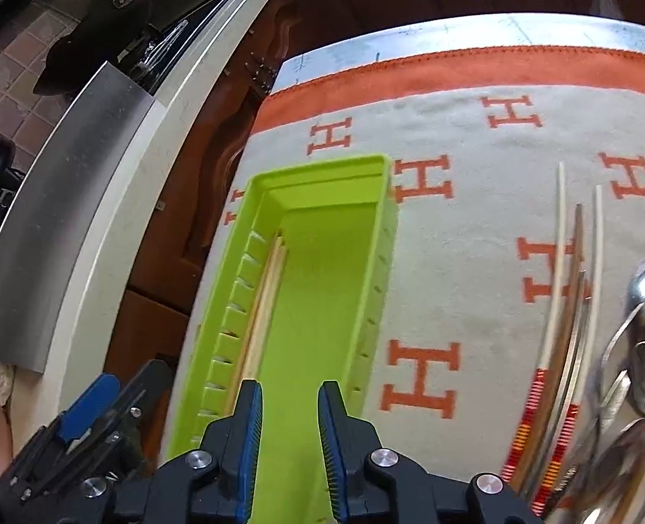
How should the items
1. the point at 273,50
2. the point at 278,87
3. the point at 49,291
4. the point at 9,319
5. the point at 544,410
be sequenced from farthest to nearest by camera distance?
the point at 273,50 > the point at 278,87 > the point at 49,291 > the point at 9,319 > the point at 544,410

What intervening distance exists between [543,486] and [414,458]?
0.265 feet

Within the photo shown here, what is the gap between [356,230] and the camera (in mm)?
260

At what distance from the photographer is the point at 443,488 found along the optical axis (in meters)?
0.067

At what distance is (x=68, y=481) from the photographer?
0.300 feet

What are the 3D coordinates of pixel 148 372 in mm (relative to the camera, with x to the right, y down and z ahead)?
(-92, 57, 160)

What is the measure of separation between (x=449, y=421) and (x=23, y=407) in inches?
15.77

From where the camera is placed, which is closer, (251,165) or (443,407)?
(443,407)

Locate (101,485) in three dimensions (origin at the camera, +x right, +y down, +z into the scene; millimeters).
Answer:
(-50, 50, 55)

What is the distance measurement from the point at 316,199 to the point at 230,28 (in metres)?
0.355

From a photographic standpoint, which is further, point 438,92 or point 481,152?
point 438,92

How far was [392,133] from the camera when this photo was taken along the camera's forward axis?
29.2cm

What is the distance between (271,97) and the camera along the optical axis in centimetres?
41.4

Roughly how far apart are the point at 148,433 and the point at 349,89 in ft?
1.416

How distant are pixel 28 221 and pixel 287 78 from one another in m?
0.364

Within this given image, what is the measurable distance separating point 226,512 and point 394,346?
166mm

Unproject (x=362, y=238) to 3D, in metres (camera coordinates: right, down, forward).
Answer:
(0.029, -0.017, 0.254)

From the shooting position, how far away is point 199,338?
222 mm

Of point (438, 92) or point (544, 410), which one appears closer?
point (544, 410)

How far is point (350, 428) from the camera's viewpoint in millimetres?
89

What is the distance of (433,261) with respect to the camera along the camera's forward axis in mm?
224

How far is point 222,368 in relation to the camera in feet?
0.774

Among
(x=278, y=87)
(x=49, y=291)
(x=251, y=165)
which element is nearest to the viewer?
(x=49, y=291)
